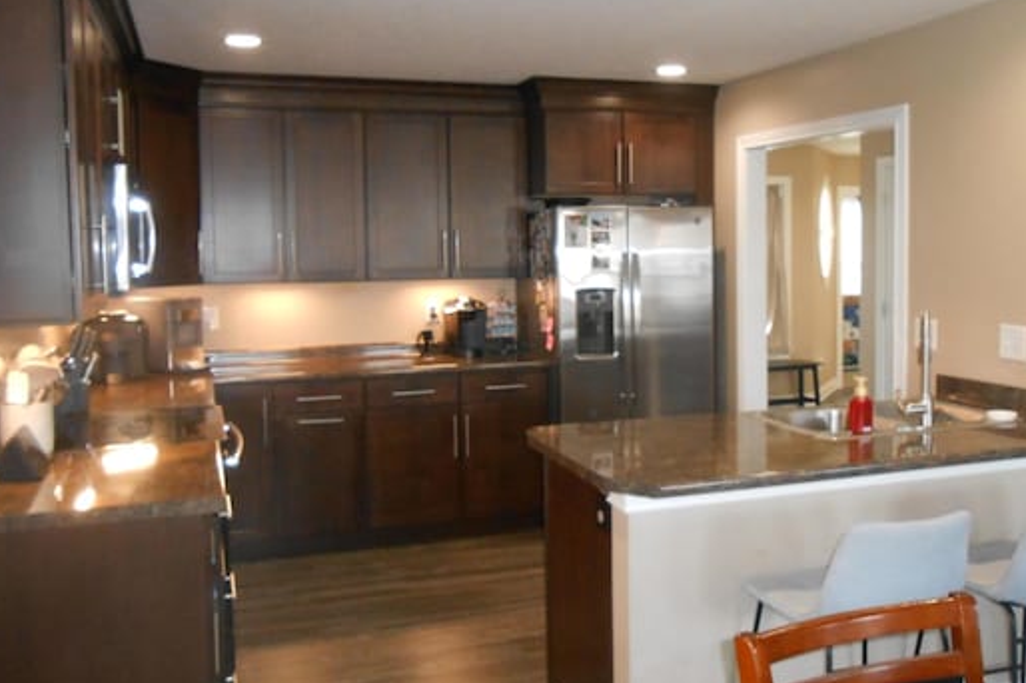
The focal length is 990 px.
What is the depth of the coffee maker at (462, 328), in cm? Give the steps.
Endpoints: (466, 298), (466, 358)
Real size: about 32.6 cm
Size in pixels = 358 - 298 = 60 px
Distance = focal length * real size / size in pixels = 990 * 32.6 / 60 = 537.9 cm
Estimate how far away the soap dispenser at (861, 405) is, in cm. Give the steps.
Endpoints: (859, 376), (859, 435)
Real size: about 19.5 cm
Size in pixels = 435 - 376 = 59 px
Distance = focal length * real size / size in pixels = 990 * 19.5 / 59 = 327.2 cm
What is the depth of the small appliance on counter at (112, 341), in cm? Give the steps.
Endpoints: (116, 310), (117, 380)
Real size: about 31.6 cm
Size in pixels = sqrt((117 - 116)^2 + (380 - 310)^2) = 70 px
Distance = focal length * real size / size in pixels = 990 * 31.6 / 70 = 446.9 cm
